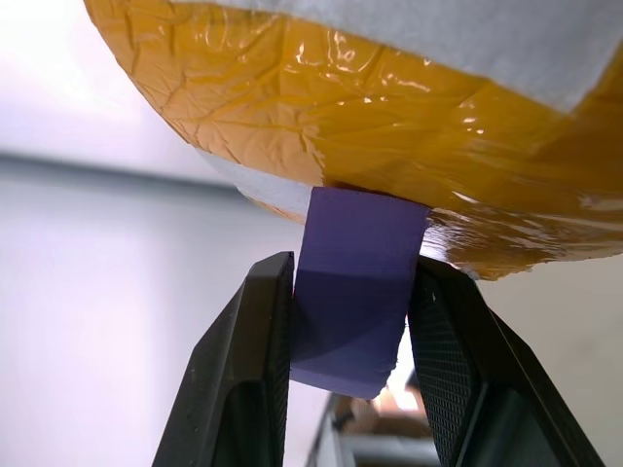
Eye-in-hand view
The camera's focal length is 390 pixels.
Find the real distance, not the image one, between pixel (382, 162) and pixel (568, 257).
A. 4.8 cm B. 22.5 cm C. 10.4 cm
A
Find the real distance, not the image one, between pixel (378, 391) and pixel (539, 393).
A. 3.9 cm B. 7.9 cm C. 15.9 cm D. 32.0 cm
A
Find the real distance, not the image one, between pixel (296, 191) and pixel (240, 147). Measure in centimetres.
2.0 cm.
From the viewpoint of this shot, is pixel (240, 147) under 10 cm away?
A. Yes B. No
A
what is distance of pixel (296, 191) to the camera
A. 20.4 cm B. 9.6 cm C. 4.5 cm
B
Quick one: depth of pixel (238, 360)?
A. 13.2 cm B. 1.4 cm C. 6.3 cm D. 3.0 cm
C
